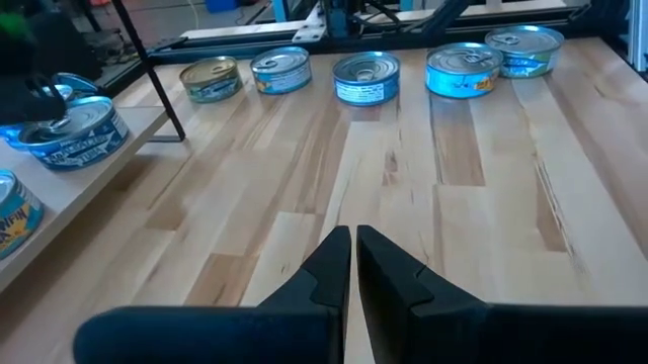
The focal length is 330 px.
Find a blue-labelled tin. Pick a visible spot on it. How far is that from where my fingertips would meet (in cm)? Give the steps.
Where the fingertips would meet: pixel (356, 242), depth: about 11.0 cm
Blue-labelled tin: pixel (368, 71), depth: about 40.8 cm
Ahead = object depth - fingertip depth = 40.8 - 11.0 = 29.8 cm
Right of the fingertips: about 4.2 cm
Down from the fingertips: about -16.1 cm
Total distance = sqrt(ahead^2 + right^2 + down^2) = sqrt(29.8^2 + 4.2^2 + (-16.1)^2) = 34.1 cm
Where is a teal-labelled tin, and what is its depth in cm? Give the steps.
Position in the image: (279, 66)
Opposite edges: (254, 77), (309, 63)
Size in pixels = sqrt((309 - 254)^2 + (77 - 63)^2) = 57 px
True size: about 7.9 cm
Depth = focal length * true size / size in pixels = 330 * 7.9 / 57 = 45.7 cm
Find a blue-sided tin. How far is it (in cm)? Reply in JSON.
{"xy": [71, 143], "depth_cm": 29.3}
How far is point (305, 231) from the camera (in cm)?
27.3
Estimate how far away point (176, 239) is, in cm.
28.7
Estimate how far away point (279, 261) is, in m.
0.255
